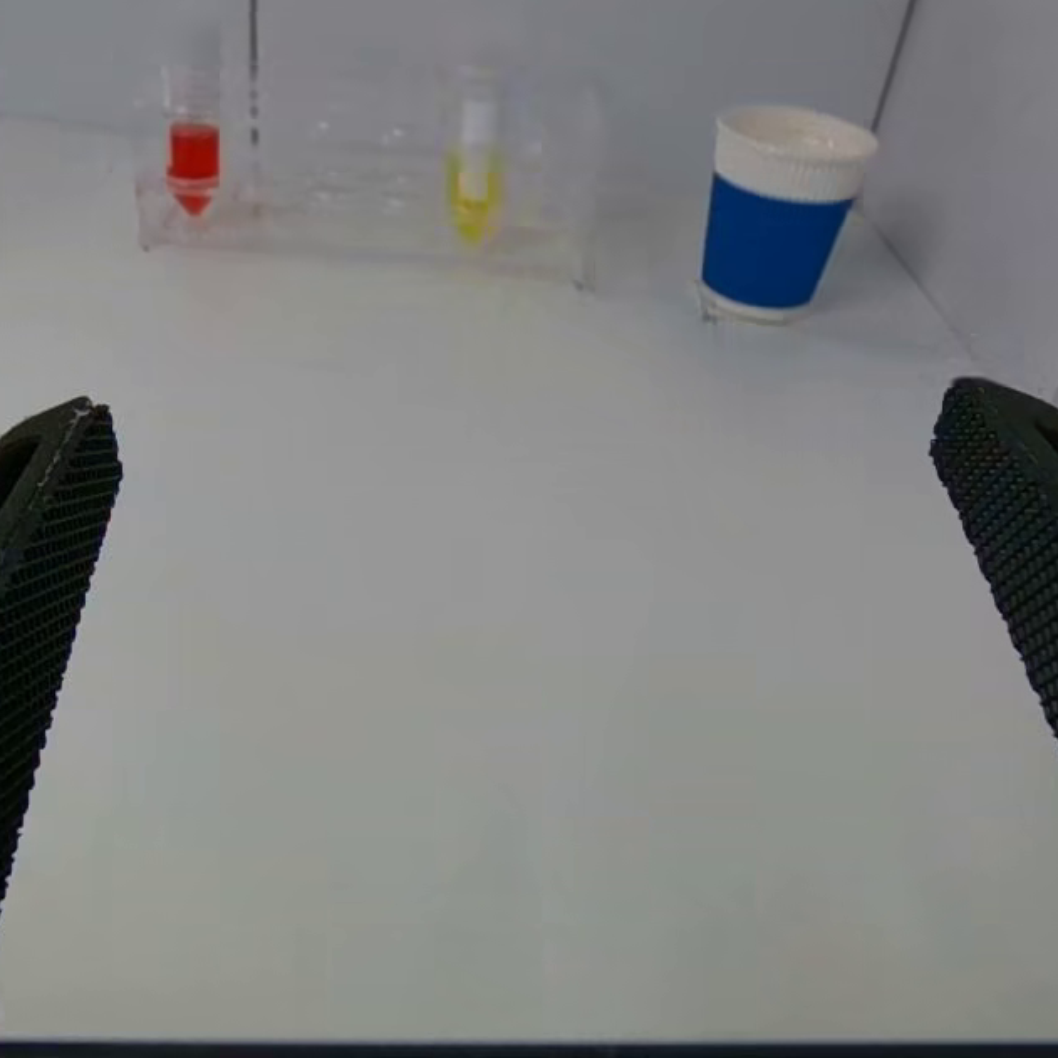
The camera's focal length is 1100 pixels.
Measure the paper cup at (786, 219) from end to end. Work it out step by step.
True span ≈ 10.9 cm
Endpoints: (775, 320), (800, 110)
Apparent span = √((800 - 775)² + (320 - 110)²) = 211 px
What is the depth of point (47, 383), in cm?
45.6
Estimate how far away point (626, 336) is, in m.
0.54
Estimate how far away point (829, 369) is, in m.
0.52
